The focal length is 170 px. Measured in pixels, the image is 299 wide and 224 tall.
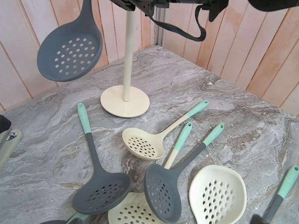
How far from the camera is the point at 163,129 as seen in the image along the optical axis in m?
0.445

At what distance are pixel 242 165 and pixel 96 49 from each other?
0.382m

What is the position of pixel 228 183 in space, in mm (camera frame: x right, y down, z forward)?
(151, 129, 298)

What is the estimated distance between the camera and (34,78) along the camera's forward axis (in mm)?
512

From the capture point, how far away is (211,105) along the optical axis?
20.47 inches

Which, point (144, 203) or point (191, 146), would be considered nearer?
point (144, 203)

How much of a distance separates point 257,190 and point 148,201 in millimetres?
255

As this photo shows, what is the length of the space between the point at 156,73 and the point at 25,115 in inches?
15.72

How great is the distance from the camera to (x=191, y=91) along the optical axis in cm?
56.5

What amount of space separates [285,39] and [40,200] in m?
0.748

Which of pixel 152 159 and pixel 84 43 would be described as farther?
pixel 152 159

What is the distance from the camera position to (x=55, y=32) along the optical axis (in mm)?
275

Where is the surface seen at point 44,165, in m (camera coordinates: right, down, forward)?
(-0.215, 0.106, 0.365)

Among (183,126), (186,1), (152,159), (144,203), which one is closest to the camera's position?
(186,1)

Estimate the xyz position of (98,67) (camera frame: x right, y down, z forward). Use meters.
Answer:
(-0.177, -0.145, 0.638)

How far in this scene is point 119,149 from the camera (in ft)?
1.303

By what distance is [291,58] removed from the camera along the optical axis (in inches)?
20.15

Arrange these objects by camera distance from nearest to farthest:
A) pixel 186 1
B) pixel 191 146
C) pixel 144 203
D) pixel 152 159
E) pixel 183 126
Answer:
pixel 186 1, pixel 144 203, pixel 152 159, pixel 191 146, pixel 183 126

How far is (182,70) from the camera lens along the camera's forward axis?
0.647 meters

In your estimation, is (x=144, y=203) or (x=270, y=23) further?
(x=270, y=23)

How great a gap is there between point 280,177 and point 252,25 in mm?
458

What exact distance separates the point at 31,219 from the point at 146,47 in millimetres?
655

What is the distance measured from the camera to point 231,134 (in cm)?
44.3
